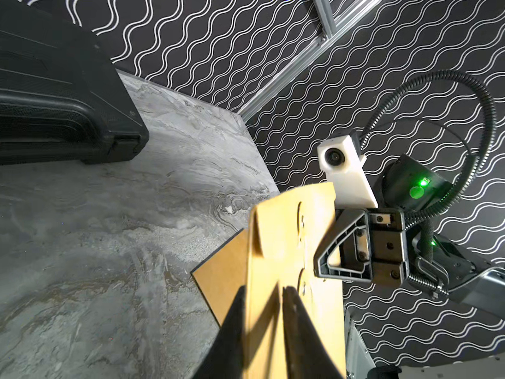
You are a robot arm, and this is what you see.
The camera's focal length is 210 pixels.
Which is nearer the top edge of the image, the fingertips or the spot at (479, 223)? The spot at (479, 223)
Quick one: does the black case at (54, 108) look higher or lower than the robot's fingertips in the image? Higher
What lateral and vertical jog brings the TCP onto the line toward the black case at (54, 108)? Left: 0.229 meters / up: 0.049 meters
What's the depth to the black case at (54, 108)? Approx. 0.225 meters
